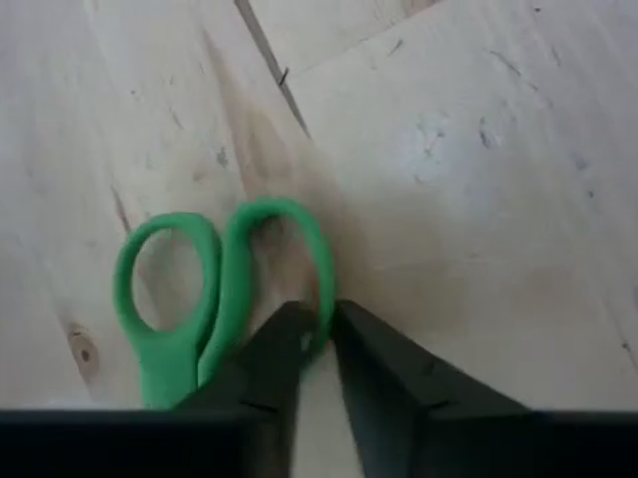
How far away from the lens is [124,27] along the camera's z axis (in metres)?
0.090

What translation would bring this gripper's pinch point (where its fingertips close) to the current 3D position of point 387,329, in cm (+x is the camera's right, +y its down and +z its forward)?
(1.3, -0.2, -2.3)

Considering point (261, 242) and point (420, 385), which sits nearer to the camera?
point (420, 385)

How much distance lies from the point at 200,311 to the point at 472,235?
0.184ft

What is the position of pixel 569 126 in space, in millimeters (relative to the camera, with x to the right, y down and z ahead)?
(46, -21, 83)

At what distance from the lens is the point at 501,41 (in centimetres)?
8.3

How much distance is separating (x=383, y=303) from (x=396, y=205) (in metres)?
0.020

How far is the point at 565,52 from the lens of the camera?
3.24 inches

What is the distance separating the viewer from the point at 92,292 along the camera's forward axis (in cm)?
9.1

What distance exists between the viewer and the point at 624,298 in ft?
0.278

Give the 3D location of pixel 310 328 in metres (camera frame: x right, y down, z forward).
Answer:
(-0.002, 0.018, 0.087)

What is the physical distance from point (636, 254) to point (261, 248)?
70 millimetres

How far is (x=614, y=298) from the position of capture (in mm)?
85

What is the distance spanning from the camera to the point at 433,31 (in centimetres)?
8.4

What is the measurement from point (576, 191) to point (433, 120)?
2.9cm

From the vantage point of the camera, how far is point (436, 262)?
8.7 centimetres

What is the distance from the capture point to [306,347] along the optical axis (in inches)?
3.41

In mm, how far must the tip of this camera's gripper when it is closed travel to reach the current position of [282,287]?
25

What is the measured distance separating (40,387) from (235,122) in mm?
77

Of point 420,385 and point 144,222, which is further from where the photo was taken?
point 144,222

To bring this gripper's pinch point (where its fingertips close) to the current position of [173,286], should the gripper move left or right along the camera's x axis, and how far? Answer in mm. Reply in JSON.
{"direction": "left", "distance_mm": 32}

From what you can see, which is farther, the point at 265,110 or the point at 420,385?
the point at 265,110

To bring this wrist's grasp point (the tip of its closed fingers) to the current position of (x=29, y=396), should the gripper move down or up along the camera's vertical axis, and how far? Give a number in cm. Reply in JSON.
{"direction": "down", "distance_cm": 1.8}

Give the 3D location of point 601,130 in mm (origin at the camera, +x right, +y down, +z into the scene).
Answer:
(51, -20, 83)

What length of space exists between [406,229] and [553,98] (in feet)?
0.117
